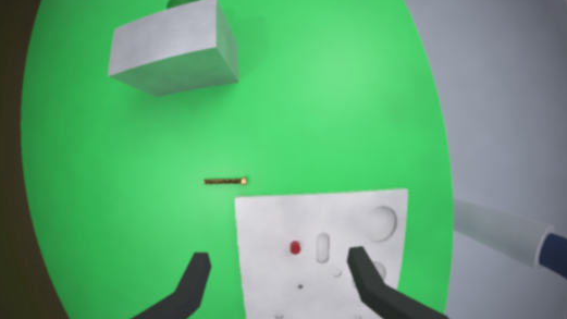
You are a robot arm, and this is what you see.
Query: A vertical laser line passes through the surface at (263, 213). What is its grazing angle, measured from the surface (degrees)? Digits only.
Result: 90
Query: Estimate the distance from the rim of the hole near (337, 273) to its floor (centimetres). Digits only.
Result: 0.4
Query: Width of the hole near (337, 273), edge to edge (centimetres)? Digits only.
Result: 1.0
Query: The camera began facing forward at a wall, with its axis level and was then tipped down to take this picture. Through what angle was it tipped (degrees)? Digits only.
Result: 89
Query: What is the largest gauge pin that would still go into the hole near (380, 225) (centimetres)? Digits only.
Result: 4.0
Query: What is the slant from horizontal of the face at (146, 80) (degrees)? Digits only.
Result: 90
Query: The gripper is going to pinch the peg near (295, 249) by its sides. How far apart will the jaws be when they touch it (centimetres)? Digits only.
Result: 1.0
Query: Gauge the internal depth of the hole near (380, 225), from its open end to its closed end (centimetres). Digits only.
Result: 0.7
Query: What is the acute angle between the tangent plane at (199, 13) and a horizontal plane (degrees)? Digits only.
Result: 0
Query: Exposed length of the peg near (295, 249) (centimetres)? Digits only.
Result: 1.0
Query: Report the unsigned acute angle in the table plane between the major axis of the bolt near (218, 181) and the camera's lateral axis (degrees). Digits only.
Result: 2
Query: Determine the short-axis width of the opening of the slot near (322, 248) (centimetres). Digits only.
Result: 1.3
